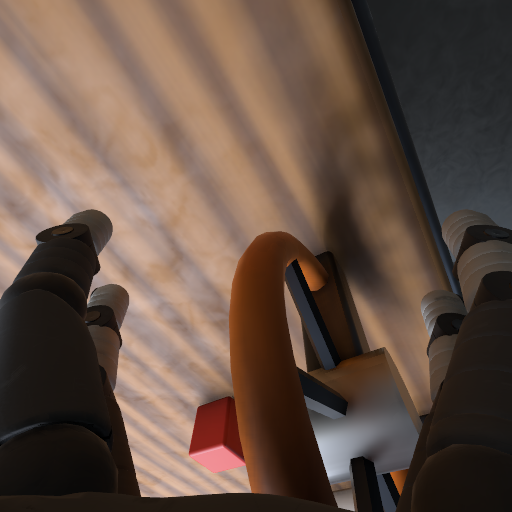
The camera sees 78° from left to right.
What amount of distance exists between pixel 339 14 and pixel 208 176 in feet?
0.417

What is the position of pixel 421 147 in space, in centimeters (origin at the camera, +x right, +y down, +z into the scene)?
(54.1, -35.5, 103.0)

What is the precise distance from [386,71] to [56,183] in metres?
0.261

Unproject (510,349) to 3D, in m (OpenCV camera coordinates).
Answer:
(0.044, 0.016, 0.054)

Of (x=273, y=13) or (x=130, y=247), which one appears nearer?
(x=273, y=13)

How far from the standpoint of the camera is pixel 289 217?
251 mm

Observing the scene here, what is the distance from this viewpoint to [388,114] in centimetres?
21.6

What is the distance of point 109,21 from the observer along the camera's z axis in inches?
7.27

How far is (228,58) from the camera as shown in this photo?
0.193 meters

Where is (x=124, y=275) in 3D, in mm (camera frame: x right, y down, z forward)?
(-121, 18, 289)

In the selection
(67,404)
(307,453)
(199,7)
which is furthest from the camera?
(199,7)

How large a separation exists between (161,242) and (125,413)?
283mm

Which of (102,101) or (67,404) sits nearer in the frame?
(67,404)

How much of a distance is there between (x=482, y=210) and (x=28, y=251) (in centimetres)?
135.1

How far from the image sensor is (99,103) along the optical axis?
209 millimetres

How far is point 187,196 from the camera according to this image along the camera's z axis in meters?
0.244

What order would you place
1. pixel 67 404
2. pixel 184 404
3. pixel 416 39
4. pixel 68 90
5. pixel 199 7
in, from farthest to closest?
pixel 416 39
pixel 184 404
pixel 68 90
pixel 199 7
pixel 67 404

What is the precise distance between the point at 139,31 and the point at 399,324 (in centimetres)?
31.8

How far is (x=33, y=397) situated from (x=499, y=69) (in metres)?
1.256

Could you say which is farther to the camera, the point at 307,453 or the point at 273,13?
the point at 273,13

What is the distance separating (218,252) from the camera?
0.893 ft

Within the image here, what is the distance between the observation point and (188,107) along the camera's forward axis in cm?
20.9

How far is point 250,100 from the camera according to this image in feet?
0.674
